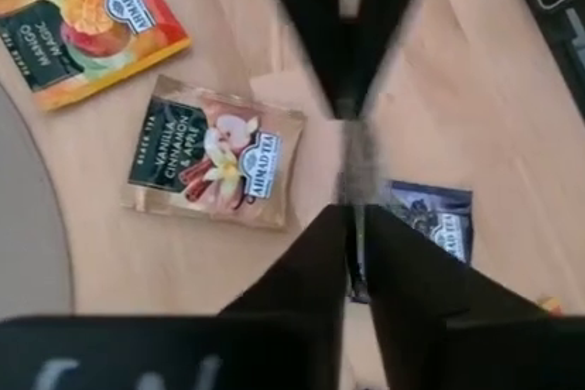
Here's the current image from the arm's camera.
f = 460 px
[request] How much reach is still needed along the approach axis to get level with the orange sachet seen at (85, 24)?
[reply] 13.0 centimetres
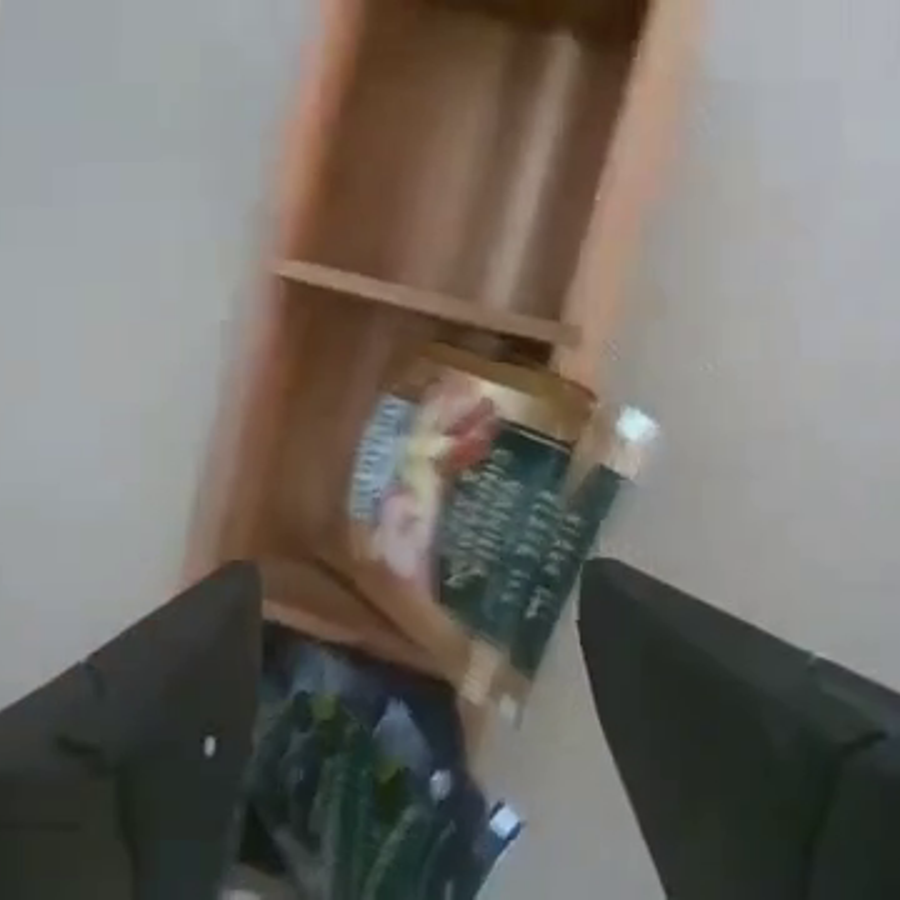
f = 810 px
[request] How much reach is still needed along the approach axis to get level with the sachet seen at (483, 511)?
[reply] 5.0 centimetres
